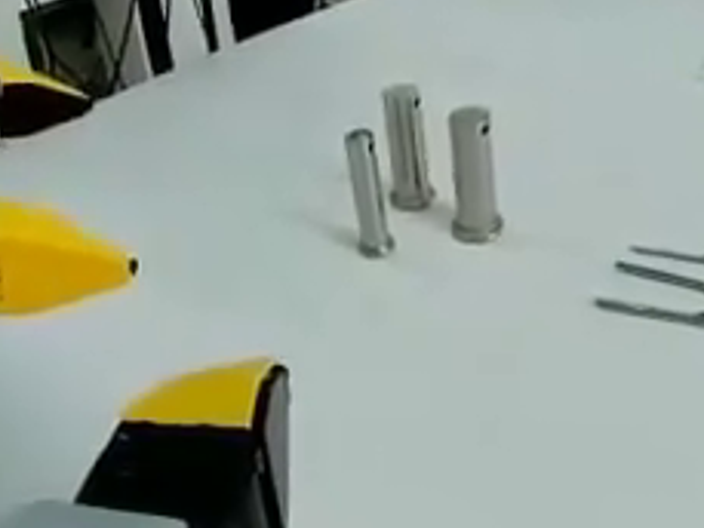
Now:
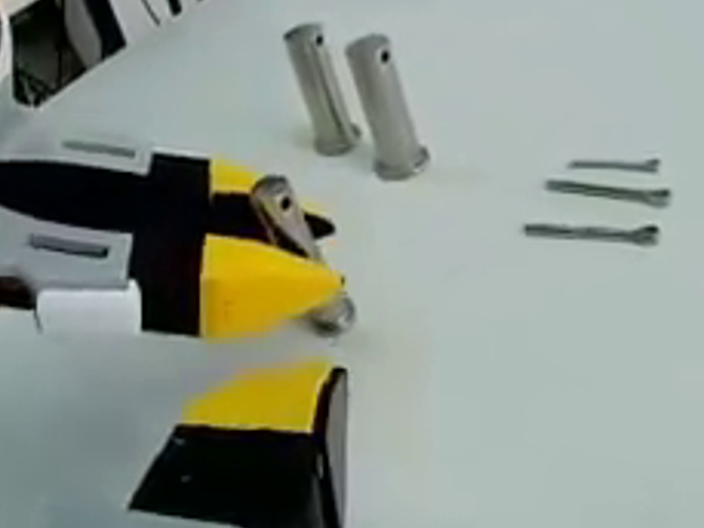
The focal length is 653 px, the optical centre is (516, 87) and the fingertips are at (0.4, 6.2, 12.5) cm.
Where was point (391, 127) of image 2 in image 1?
[477, 194]
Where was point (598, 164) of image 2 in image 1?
[660, 253]
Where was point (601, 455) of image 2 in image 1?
[662, 503]
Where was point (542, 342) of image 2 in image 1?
[610, 402]
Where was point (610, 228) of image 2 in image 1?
[672, 310]
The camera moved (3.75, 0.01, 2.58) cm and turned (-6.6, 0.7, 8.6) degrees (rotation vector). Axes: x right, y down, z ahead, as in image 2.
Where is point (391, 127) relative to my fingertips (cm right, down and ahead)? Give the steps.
Same point in image 1: (477, 194)
Lens distortion: small
With the camera's turn undone = (477, 194) rotated by (6.6, -0.7, -8.6) degrees = (480, 123)
Shift in x = 480 − 391 = 89 px
Pixels from centre = 480 − 516 = -36 px
Depth = (focal length × move right − pixels from centre × move ahead) ÷ shift = (653 × 3.75 − (-36) × 2.58) ÷ 89 = (2448.75 − (-92.88)) ÷ 89 = 2541.63 ÷ 89 = 28.6 cm
Right of the camera = (x − centre x) × depth ÷ focal length = (391 − 516) × 28.6 ÷ 653 = -5.5 cm
Down from the camera = (y − centre y) × depth ÷ focal length = (127 − 87) × 28.6 ÷ 653 = 1.8 cm
Offset = (right, down, depth) − fingertips = (-5.5, 1.8, 28.6) − (0.4, 6.2, 12.5) = (-5.9, -4.4, 16.1) cm
If I closed now, would that point be between the fingertips? no
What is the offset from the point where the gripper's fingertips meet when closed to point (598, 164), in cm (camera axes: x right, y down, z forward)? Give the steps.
Same point in image 1: (660, 253)
Lens distortion: too large to triangulate
Depth ≈ 28.0 cm
Right of the camera = (x − centre x) × depth ÷ focal length = (598 − 516) × 28.0 ÷ 653 = 3.5 cm
Down from the camera = (y − centre y) × depth ÷ focal length = (164 − 87) × 28.0 ÷ 653 = 3.3 cm
Offset = (right, down, depth) − fingertips = (3.5, 3.3, 28.0) − (0.4, 6.2, 12.5) = (3.1, -2.9, 15.5) cm
If I closed now, would that point be between the fingertips? no
